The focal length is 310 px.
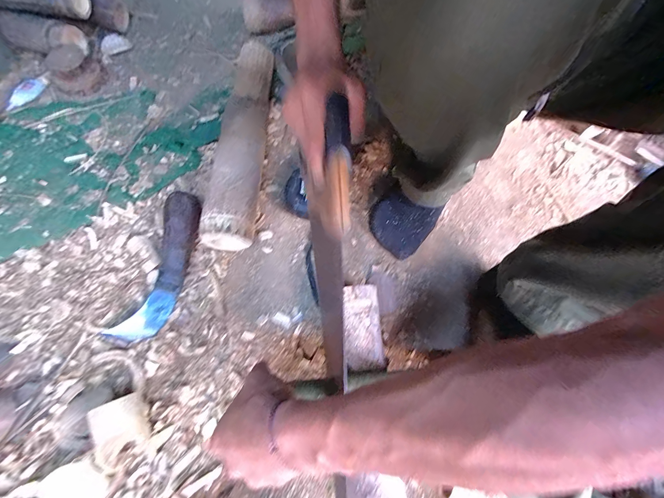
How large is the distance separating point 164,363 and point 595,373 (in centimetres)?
44.9

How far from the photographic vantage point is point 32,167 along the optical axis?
49.8 centimetres

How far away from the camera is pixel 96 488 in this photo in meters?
0.348

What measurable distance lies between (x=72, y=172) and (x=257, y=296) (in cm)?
37.1

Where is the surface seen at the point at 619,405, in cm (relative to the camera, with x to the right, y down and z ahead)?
(10.8, 5.9, 11.5)

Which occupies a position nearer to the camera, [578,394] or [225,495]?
[578,394]

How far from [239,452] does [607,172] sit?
696mm

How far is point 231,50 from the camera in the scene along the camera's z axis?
630 mm

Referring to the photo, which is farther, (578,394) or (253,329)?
(253,329)

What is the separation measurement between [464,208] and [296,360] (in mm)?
359

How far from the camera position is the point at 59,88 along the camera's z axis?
57.3 cm

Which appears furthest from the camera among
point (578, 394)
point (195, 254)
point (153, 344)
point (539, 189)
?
point (539, 189)

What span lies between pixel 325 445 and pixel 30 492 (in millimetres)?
386

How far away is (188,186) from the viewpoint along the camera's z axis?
0.505 metres

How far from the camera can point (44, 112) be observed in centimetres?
55.0

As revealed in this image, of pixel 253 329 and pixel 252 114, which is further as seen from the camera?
pixel 252 114

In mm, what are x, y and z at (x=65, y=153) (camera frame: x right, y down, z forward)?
(-452, -162, 521)

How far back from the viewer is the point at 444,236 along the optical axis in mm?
490

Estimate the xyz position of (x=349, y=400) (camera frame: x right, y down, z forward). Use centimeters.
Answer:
(1.2, 9.8, 19.9)

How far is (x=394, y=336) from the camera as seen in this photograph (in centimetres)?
42.9

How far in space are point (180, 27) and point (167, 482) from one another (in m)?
0.814

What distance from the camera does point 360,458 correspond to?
18.8 centimetres

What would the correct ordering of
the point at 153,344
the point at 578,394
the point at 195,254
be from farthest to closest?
1. the point at 195,254
2. the point at 153,344
3. the point at 578,394
